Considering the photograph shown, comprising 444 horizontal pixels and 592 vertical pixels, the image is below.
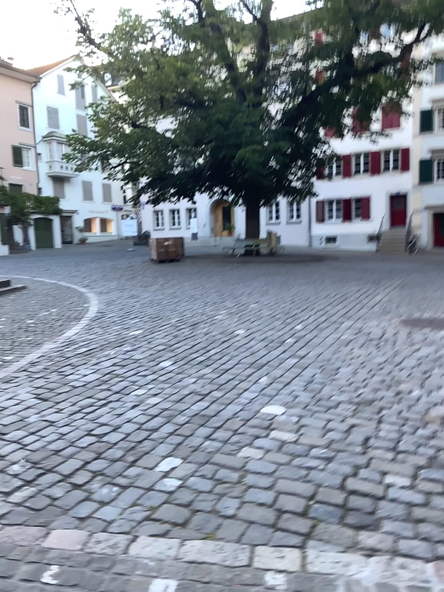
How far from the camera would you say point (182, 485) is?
261cm

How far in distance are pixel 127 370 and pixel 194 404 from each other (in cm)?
110

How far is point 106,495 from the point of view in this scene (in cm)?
254

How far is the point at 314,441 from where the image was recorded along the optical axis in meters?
3.07

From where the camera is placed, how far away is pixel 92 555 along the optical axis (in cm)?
206

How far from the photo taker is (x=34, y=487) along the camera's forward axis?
2.63 meters

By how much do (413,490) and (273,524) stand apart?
788 mm

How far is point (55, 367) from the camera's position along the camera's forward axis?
185 inches

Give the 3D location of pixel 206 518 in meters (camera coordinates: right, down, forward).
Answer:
(-0.07, 1.07, 2.31)

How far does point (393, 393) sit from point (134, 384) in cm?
213

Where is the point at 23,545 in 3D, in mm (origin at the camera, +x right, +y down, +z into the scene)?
(-858, 1111, 2129)

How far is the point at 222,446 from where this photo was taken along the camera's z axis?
121 inches

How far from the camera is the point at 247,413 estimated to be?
11.7ft

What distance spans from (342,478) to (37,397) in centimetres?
249

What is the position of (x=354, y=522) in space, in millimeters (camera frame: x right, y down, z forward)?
(605, 1062, 2236)

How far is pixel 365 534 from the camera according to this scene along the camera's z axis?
2.16 m
